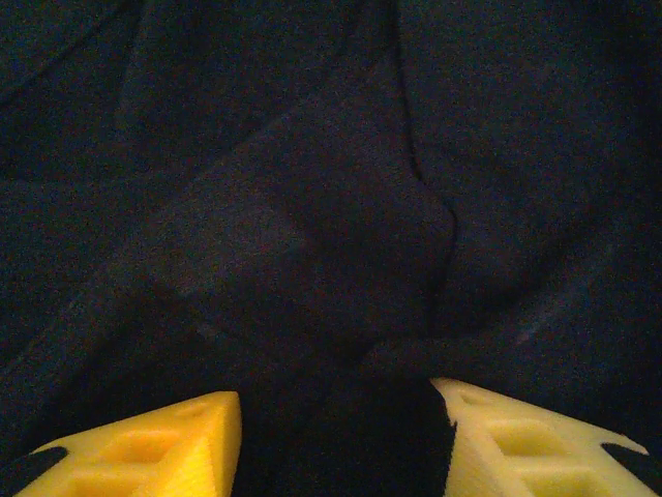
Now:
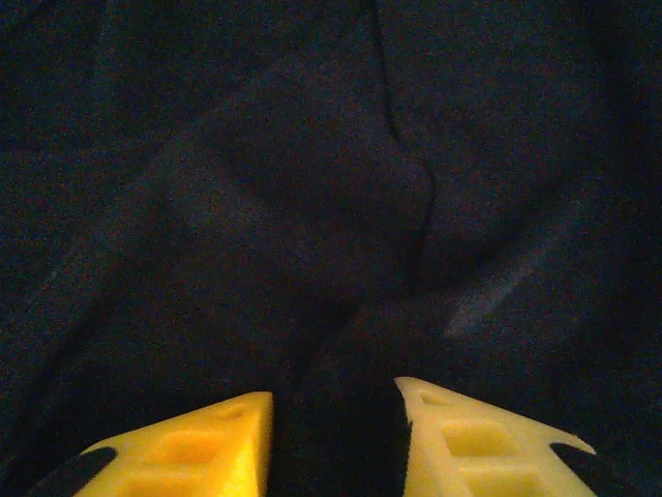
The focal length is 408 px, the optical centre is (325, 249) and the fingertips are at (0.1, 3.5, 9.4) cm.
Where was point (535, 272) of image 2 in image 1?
[566, 314]
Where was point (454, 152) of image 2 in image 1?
[478, 189]
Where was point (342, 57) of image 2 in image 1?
[364, 94]
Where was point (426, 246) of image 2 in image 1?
[447, 285]
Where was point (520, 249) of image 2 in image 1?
[546, 293]
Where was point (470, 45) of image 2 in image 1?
[495, 81]
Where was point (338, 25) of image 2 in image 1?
[362, 60]
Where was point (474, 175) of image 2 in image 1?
[499, 213]
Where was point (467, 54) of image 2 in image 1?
[491, 91]
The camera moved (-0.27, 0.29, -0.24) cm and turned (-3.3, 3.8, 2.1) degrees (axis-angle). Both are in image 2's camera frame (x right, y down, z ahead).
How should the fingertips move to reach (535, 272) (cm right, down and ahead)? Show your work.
In image 1: (566, 314)
Lens distortion: small
With the camera's turn undone = (566, 314) rotated by (3.3, -3.8, -2.1) degrees = (531, 280)
Parallax in y = 280 - 272 = 8 px, too small to triangulate
Estimated depth ~ 10.1 cm
Right of the camera = (x - centre x) * depth / focal length = (535 - 325) * 10.1 / 408 = 5.2 cm
Down from the camera = (y - centre y) * depth / focal length = (272 - 249) * 10.1 / 408 = 0.6 cm
From the fingertips = (right, down, depth) - fingertips = (5.2, 0.6, 10.1) - (0.1, 3.5, 9.4) = (5.1, -2.9, 0.7) cm
If I closed now, would that point be between the fingertips? no
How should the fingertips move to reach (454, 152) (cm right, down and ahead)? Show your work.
In image 1: (478, 189)
Lens distortion: small
With the camera's turn undone = (478, 189) rotated by (3.3, -3.8, -2.1) degrees = (447, 161)
Parallax in y = 161 - 152 = 9 px, too small to triangulate
Estimated depth ~ 10.4 cm
Right of the camera = (x - centre x) * depth / focal length = (454 - 325) * 10.4 / 408 = 3.3 cm
Down from the camera = (y - centre y) * depth / focal length = (152 - 249) * 10.4 / 408 = -2.5 cm
From the fingertips = (right, down, depth) - fingertips = (3.3, -2.5, 10.4) - (0.1, 3.5, 9.4) = (3.2, -6.0, 1.0) cm
If I closed now, would that point be between the fingertips? no
